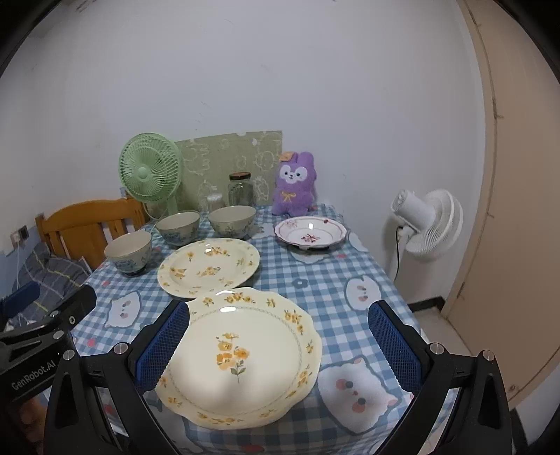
Question: Which is closer to the camera if you compare the scalloped cream plate seen at 242,354 and the spot at pixel 436,133?
A: the scalloped cream plate seen at 242,354 B: the spot at pixel 436,133
Answer: A

Question: distance camera the spot at pixel 360,304
A: 32.4 cm B: 61.8 cm
Answer: A

Question: What's the range from the camera to the spot at pixel 147,310?
A: 31.9 cm B: 69.1 cm C: 149.6 cm
Answer: A

Question: How much distance separates the camera from the round floral plate seen at 209,266?
A: 43.8 cm B: 83.0 cm
Answer: A

Question: distance from camera to the small pink-patterned dish seen at 310,231?
A: 168.0 cm B: 56.8 cm C: 97.7 cm
Answer: B

Question: Is the spot at pixel 259,354 further back in the scene than the spot at pixel 357,131?
A: No B: Yes
Answer: A

Question: Report the point-to-point distance between the scalloped cream plate seen at 242,354 and the white fan seen at 431,224.
A: 72.0 cm B: 142.9 cm
Answer: A

